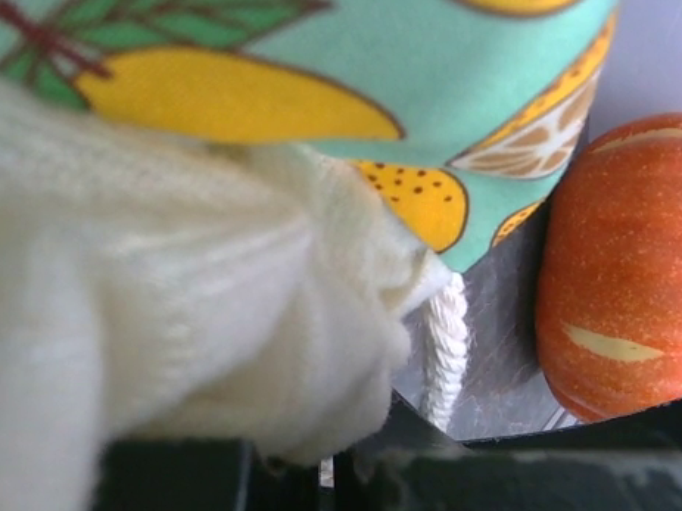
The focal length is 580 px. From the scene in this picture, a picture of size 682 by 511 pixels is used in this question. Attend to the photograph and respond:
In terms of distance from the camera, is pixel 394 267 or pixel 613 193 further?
pixel 613 193

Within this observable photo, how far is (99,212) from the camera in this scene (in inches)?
2.40

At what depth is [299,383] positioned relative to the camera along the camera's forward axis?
69mm

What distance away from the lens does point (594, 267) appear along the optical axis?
0.343m

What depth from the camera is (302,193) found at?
7.8cm

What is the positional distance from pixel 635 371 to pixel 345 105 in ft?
1.073

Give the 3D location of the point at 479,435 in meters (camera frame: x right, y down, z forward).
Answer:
(0.090, 0.117, 0.374)

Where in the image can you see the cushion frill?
(77, 280)

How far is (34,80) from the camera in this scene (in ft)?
0.201

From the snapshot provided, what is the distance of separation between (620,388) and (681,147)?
14.6cm

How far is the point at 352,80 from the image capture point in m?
0.063

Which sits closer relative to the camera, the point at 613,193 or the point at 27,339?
the point at 27,339

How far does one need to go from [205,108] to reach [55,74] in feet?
0.052

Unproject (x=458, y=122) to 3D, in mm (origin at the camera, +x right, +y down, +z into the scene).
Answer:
(14, -16, 69)

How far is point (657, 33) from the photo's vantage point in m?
0.460

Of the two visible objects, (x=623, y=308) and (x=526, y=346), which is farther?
(x=526, y=346)

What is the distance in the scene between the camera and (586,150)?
15.51 inches
